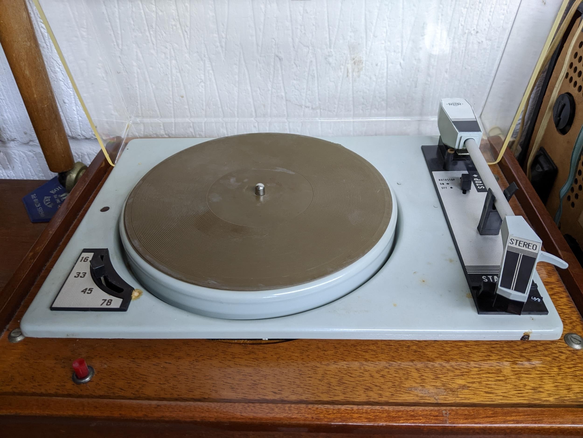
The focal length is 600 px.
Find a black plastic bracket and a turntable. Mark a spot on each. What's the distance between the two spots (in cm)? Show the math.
Black plastic bracket: at (490, 217), depth ≈ 43.2 cm
Turntable: at (302, 242), depth ≈ 41.8 cm
Offset across the image ≈ 13.7 cm
Depth offset = 43.2 - 41.8 = 1.4 cm
Total distance = √(offset across the image² + depth offset²) = √(13.7² + 1.4²) = 13.8 cm
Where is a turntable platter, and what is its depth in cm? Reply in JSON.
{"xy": [258, 212], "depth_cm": 44.6}
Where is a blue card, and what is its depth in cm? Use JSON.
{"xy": [45, 201], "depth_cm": 62.8}
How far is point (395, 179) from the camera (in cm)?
50.6
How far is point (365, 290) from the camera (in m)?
0.409
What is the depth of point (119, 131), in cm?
57.9
